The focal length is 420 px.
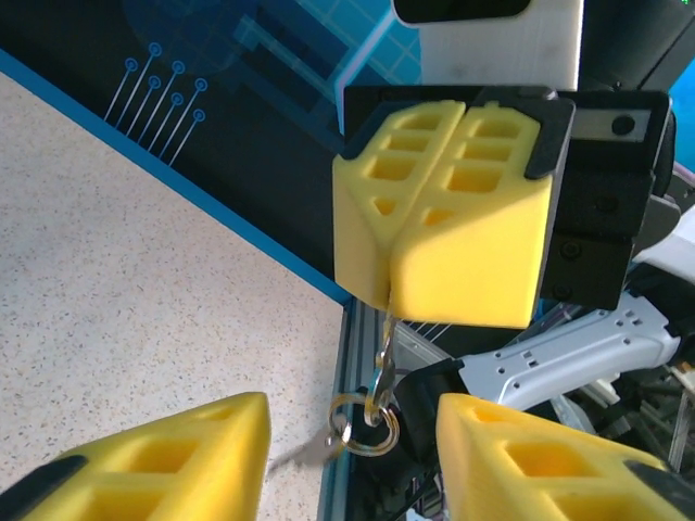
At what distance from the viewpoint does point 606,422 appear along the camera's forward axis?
2855 millimetres

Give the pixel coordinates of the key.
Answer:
(384, 338)

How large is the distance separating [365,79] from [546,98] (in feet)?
1.67

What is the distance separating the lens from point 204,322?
1.512 ft

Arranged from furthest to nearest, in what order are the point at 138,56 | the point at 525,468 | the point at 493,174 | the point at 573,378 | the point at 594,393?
the point at 594,393 → the point at 138,56 → the point at 573,378 → the point at 493,174 → the point at 525,468

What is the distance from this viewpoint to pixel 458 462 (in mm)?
77

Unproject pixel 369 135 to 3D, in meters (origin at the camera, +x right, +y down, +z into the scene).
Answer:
(0.006, -0.033, 0.112)

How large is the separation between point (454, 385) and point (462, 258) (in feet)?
1.14

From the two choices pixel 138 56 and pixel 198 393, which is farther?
pixel 138 56

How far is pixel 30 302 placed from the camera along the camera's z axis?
13.83 inches

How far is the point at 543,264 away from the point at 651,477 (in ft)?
0.17

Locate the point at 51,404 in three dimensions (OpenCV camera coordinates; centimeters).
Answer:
(-21.8, 10.6, 30.8)

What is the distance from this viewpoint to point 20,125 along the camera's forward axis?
1.611ft

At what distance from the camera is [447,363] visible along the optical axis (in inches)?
16.38

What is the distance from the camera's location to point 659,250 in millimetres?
283

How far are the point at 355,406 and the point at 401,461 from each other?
0.10 meters

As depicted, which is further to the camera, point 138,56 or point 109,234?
point 138,56

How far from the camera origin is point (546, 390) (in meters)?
0.38
